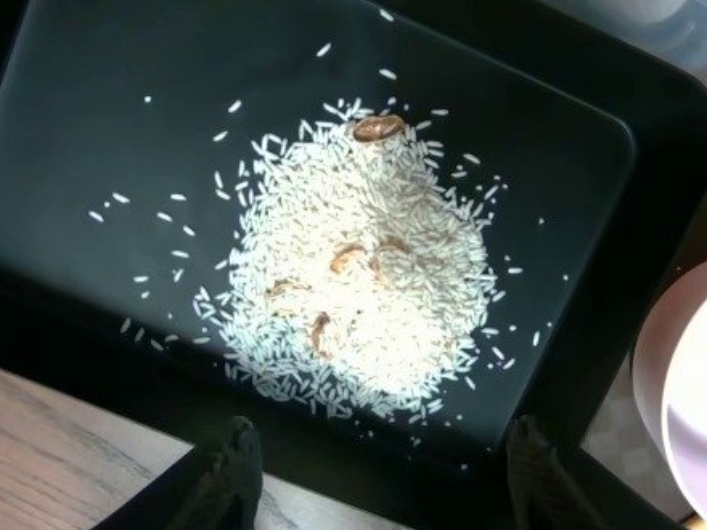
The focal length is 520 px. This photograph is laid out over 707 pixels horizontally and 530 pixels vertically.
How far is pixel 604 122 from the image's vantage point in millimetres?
209

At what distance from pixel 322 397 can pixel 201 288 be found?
0.226ft

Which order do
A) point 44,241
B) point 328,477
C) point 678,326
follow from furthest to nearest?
point 44,241 > point 328,477 > point 678,326

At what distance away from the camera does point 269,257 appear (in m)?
0.217

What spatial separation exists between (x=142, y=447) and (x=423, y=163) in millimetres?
174

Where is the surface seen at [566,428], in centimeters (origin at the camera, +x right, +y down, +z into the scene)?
(8.1, 6.2, 19.4)

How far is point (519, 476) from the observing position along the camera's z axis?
80 mm

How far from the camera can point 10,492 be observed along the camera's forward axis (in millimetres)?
239

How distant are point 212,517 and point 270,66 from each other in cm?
17.6

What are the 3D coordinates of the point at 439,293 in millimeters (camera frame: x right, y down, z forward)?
(36, 12, 213)

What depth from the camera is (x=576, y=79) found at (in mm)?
197

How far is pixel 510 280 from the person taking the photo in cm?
21.9

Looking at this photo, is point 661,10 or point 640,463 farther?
point 640,463

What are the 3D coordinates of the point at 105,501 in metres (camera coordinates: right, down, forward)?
(-0.111, 0.106, 0.239)

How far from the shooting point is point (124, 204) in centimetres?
21.7

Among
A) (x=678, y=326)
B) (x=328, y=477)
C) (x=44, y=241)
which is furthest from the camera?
(x=44, y=241)

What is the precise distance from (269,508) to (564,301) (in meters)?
0.161

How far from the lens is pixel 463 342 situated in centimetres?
22.2

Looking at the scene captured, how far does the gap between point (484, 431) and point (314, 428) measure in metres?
0.075

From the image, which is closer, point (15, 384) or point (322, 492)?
point (322, 492)

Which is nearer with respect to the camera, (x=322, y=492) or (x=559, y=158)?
(x=322, y=492)

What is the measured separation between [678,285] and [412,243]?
0.110 meters

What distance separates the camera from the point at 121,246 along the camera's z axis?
0.721 ft
